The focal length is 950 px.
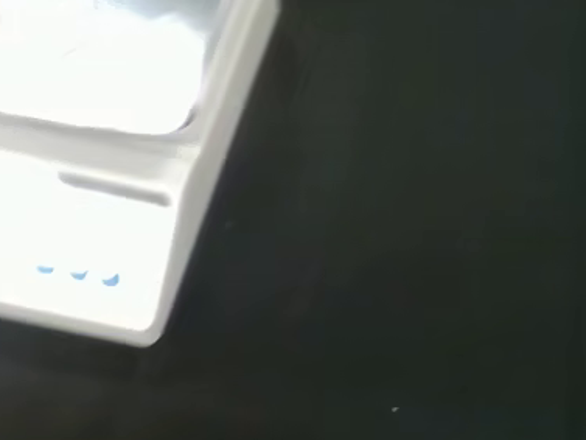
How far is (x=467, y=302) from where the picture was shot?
49.5 centimetres

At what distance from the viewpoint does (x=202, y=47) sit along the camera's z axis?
487 millimetres

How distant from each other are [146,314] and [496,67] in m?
0.267

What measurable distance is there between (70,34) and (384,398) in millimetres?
244

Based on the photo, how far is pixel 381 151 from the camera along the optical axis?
0.545 meters

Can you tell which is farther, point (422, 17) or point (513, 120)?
point (422, 17)

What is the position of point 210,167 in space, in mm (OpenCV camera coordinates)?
(-43, -28, 495)

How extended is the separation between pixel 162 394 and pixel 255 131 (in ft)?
0.542

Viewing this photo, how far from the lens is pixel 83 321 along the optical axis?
46.5 cm

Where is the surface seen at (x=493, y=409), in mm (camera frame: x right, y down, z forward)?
(98, 93, 465)

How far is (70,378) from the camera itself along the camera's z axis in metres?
0.472

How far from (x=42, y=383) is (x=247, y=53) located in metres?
0.199

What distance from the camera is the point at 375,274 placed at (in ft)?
1.653

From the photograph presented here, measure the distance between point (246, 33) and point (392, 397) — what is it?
0.202 m

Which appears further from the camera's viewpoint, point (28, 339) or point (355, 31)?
point (355, 31)

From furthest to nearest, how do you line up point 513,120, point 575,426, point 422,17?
point 422,17, point 513,120, point 575,426

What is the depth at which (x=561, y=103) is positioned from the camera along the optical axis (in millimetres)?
565

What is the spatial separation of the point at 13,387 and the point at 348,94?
24.9cm

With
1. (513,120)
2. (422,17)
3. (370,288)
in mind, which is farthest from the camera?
(422,17)

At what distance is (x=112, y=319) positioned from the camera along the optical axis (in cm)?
46.3

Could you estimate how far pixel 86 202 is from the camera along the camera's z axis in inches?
18.45

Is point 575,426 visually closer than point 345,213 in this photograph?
Yes

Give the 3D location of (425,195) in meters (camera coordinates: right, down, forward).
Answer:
(0.074, -0.014, 0.530)
